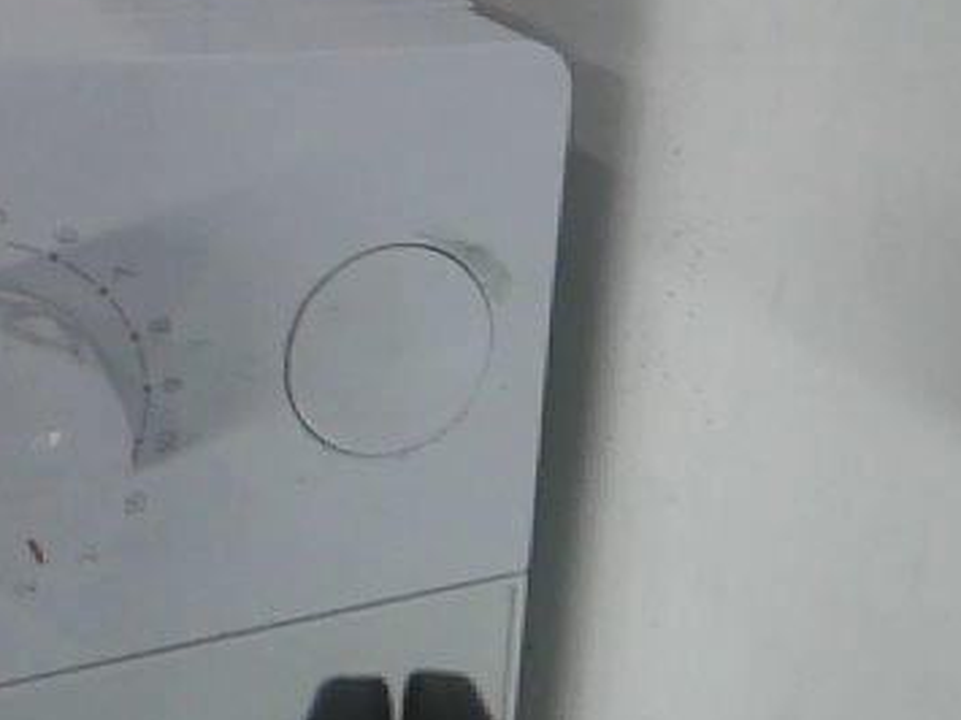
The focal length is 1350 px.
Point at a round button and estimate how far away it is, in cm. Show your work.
Pixel: (388, 350)
Edges: (388, 244), (388, 456)
Apparent size = 456 − 244 = 212 px
Actual size ≈ 3.5 cm
Depth = focal length × actual size / apparent size = 1350 × 3.5 / 212 = 22.3 cm
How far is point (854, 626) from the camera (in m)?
0.188
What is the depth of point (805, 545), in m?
0.195
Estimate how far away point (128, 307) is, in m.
0.190
